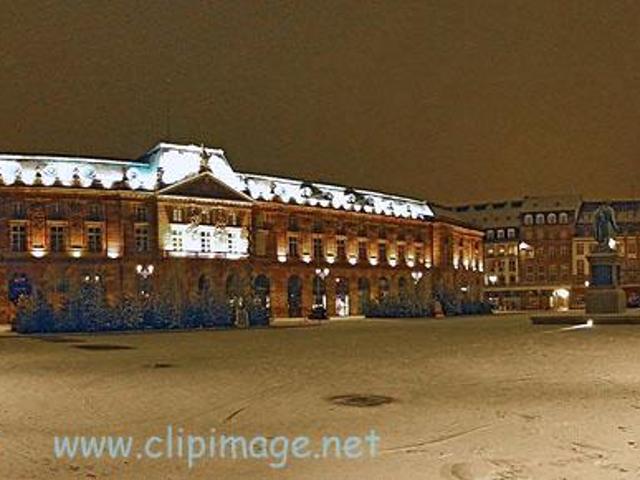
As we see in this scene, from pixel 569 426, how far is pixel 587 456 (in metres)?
2.21

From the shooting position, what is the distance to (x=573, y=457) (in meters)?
11.3

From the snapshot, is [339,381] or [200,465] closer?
[200,465]

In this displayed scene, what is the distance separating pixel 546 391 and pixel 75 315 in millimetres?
40390

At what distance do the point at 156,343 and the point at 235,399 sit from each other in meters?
22.5

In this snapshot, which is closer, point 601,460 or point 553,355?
point 601,460

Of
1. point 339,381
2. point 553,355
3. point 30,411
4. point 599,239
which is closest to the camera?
point 30,411

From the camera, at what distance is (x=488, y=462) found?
11172 mm

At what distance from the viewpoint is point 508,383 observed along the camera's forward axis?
64.7 ft

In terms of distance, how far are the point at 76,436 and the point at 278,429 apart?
2.52 m

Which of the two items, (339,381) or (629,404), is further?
(339,381)

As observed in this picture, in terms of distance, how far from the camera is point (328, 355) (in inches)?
1180

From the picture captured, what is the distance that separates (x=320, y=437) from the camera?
1326 cm

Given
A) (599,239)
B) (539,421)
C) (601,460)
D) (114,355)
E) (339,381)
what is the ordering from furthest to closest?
(599,239)
(114,355)
(339,381)
(539,421)
(601,460)

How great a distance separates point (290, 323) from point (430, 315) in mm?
12472

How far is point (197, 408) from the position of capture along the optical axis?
16805 millimetres

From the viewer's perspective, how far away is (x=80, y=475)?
36.7 feet

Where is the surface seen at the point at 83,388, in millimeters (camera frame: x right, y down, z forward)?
(-4314, 2724, 20547)

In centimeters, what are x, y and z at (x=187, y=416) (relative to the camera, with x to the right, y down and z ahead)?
(-187, 251, 1579)

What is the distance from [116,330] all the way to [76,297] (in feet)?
9.28

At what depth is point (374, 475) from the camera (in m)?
10.6

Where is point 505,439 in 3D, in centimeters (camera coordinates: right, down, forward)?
(218, 234, 1264)

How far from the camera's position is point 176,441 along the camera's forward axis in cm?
1335
